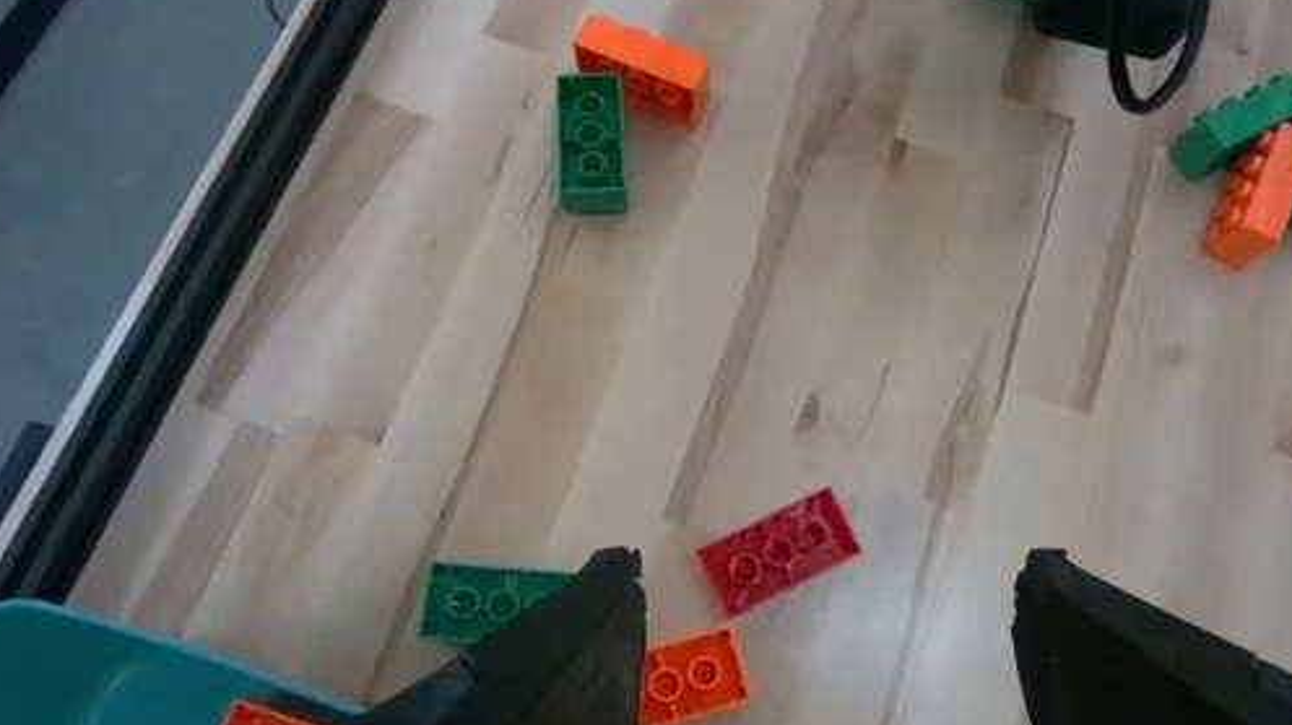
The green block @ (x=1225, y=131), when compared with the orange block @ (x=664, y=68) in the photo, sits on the right.
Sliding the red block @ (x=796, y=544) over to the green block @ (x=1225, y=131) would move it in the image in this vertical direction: up.
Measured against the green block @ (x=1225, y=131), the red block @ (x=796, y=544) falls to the left in the image.
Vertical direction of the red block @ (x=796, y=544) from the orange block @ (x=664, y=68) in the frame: down
